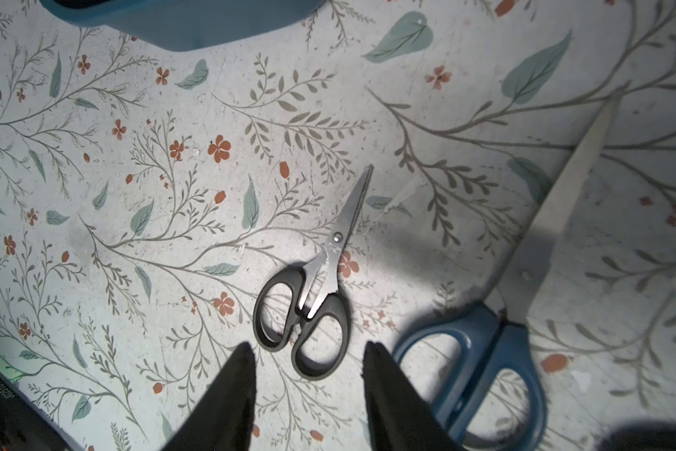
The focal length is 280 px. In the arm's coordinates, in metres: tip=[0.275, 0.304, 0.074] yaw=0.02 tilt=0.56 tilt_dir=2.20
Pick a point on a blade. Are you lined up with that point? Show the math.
Blade: at (527, 269)
Spot straight below the gripper: (353, 295)
Offset right in the picture: about 0.078 m
Offset up in the picture: about 0.021 m
Picture right, in the arm's axes = (cos(yaw), sin(yaw)) = (cos(0.02), sin(0.02)) = (1.000, 0.020)
Picture up, in the arm's axes = (-sin(yaw), cos(yaw)) = (-0.020, 1.000)
Move = offset right * picture right + offset up * picture up = 0.078 * (1.000, 0.020) + 0.021 * (-0.020, 1.000) = (0.078, 0.023) m
Goal = tip + move = (0.275, 0.304) + (0.078, 0.023) = (0.353, 0.327) m
Length of the move = sqrt(0.078^2 + 0.023^2) = 0.081 m
Lined up (within 0.02 m)? 0.081 >= 0.02, so no
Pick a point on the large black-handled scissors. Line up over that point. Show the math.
Large black-handled scissors: at (315, 302)
Spot straight below the gripper: (353, 295)
Offset right in the picture: about -0.021 m
Offset up in the picture: about -0.006 m
Picture right, in the arm's axes = (cos(yaw), sin(yaw)) = (cos(0.02), sin(0.02)) = (1.000, 0.020)
Picture up, in the arm's axes = (-sin(yaw), cos(yaw)) = (-0.020, 1.000)
Move = offset right * picture right + offset up * picture up = -0.021 * (1.000, 0.020) + (-0.006) * (-0.020, 1.000) = (-0.021, -0.006) m
Goal = tip + move = (0.275, 0.304) + (-0.021, -0.006) = (0.254, 0.298) m
Length of the move = sqrt((-0.021)^2 + (-0.006)^2) = 0.022 m
Lined up to begin with (within 0.02 m)? 0.022 >= 0.02, so no
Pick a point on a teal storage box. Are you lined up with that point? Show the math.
Teal storage box: at (189, 3)
Spot straight below the gripper: (353, 295)
Offset right in the picture: about -0.057 m
Offset up in the picture: about 0.125 m
Picture right, in the arm's axes = (cos(yaw), sin(yaw)) = (cos(0.02), sin(0.02)) = (1.000, 0.020)
Picture up, in the arm's axes = (-sin(yaw), cos(yaw)) = (-0.020, 1.000)
Move = offset right * picture right + offset up * picture up = -0.057 * (1.000, 0.020) + 0.125 * (-0.020, 1.000) = (-0.060, 0.124) m
Goal = tip + move = (0.275, 0.304) + (-0.060, 0.124) = (0.215, 0.428) m
Length of the move = sqrt((-0.060)^2 + 0.124^2) = 0.138 m
Lined up (within 0.02 m)? 0.138 >= 0.02, so no
